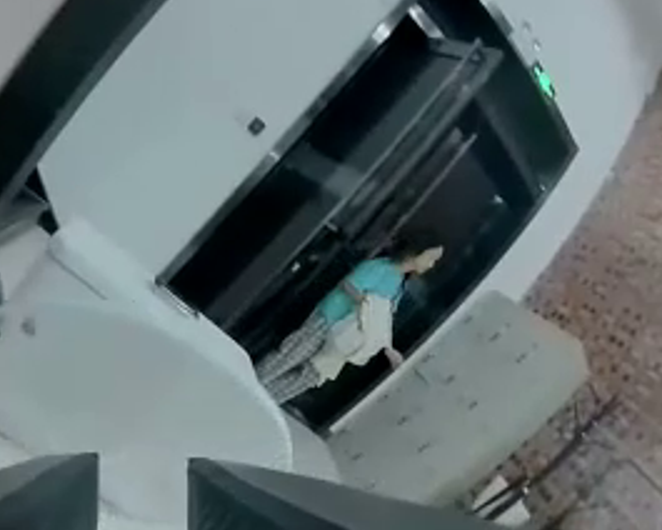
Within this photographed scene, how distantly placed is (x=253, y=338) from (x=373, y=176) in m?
1.433

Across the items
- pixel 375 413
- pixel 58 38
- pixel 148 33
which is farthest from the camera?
pixel 375 413

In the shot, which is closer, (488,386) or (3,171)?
(3,171)

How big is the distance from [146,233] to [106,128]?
693mm

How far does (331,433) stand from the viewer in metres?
3.157

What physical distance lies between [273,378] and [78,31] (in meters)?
2.611

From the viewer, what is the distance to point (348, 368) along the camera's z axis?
10.718 ft

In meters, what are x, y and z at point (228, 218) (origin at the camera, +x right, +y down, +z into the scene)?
(-0.644, -0.307, 2.419)

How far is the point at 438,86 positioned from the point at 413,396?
7.225 ft

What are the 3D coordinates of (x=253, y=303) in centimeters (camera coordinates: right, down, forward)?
(-53.5, 27.8, 270.1)

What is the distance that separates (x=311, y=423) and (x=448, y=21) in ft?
10.474

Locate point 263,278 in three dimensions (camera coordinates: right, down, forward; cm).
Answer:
(-45.9, 9.6, 267.0)

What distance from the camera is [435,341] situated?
126.45 inches

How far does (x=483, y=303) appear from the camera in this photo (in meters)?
3.185

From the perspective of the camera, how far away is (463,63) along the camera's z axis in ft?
8.716

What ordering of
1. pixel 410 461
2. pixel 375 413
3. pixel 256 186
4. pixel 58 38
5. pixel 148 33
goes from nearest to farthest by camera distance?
pixel 58 38 < pixel 148 33 < pixel 256 186 < pixel 410 461 < pixel 375 413

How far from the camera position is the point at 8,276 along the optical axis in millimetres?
1230

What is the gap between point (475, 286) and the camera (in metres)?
3.179

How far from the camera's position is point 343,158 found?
8.624 ft

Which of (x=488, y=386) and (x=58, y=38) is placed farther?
(x=488, y=386)

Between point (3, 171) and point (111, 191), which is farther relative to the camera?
point (111, 191)

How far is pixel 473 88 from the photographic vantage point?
8.971ft

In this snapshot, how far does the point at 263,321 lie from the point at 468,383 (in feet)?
5.002
